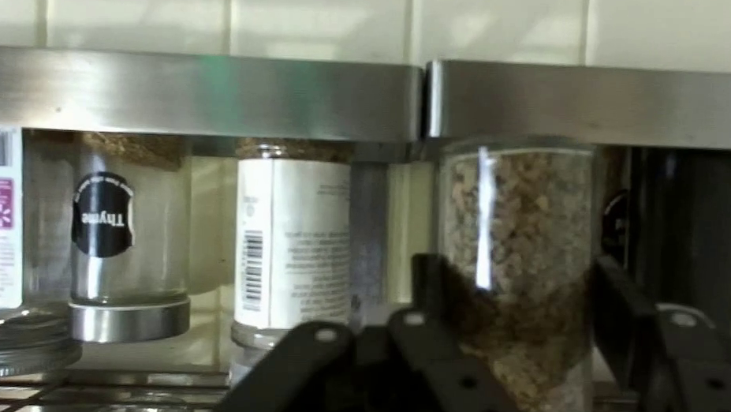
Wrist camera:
Taking the spice bottle @ column 520, row 203 as the reference, point column 124, row 323 is farther away by 0.08 meters.
From the camera, point column 512, row 34 is more distant than the black bottle @ column 689, row 235 by 0.06 meters.
The scene depth at point column 723, row 366 is 0.10 meters.
